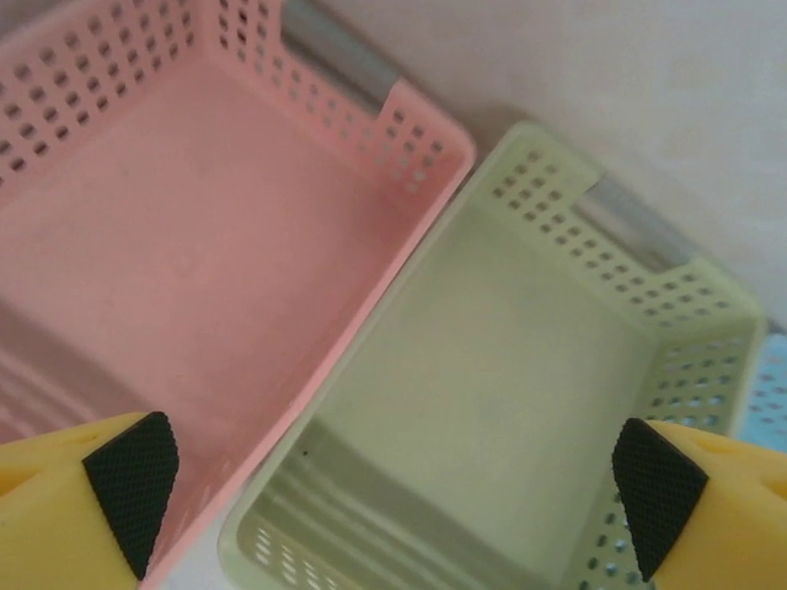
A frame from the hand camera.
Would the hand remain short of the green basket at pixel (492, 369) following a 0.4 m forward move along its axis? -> no
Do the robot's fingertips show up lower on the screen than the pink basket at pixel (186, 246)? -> Yes.
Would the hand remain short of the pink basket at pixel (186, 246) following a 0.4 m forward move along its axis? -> no
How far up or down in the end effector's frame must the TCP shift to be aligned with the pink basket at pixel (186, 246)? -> It's 0.048 m down.
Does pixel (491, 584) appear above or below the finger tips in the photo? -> In the photo, pixel (491, 584) is below the finger tips.
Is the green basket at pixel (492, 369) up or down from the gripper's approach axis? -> It's down in the gripper's frame.
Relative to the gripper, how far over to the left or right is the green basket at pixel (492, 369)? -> Estimate: 0.065 m to the right.
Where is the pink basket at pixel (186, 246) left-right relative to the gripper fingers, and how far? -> Around 0.134 m to the left.
